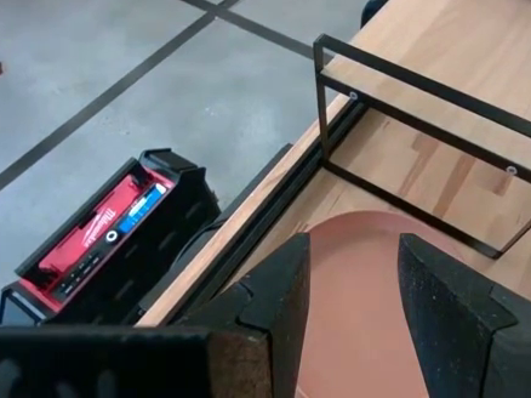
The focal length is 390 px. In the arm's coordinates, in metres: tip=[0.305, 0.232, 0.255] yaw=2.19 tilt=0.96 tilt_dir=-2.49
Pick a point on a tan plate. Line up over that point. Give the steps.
Tan plate: at (360, 362)
Spot straight below the gripper: (354, 388)
Gap right in the picture ≈ 0.006 m
Gap up in the picture ≈ 0.020 m
Picture right, in the arm's axes = (cos(yaw), sin(yaw)) = (cos(2.19), sin(2.19)) = (-0.580, 0.814)
Picture up, in the arm's axes = (-sin(yaw), cos(yaw)) = (-0.814, -0.580)
Move = gap right × picture right + gap up × picture up = 0.006 × (-0.580, 0.814) + 0.020 × (-0.814, -0.580) = (-0.020, -0.007) m
Goal = tip + move = (0.305, 0.232) + (-0.020, -0.007) = (0.285, 0.225) m
Length of the move = √((-0.020)² + (-0.007)²) = 0.021 m
Lined up to begin with (within 0.02 m)? 0.021 ≥ 0.02, so no
